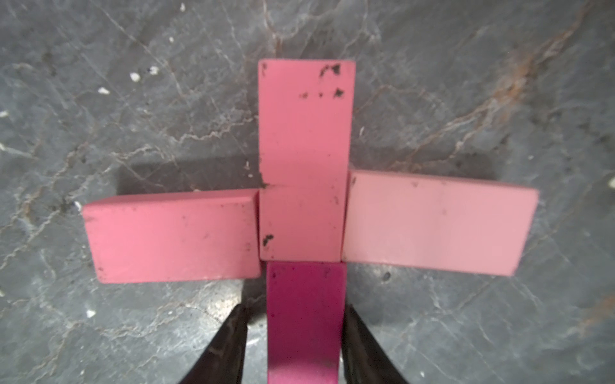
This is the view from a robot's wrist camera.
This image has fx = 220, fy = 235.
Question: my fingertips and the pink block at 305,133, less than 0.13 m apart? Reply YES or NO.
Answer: YES

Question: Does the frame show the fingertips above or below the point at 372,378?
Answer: Above.

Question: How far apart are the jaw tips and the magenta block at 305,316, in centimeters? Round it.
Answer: Approximately 2 cm.

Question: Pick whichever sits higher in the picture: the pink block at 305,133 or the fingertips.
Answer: The pink block at 305,133.

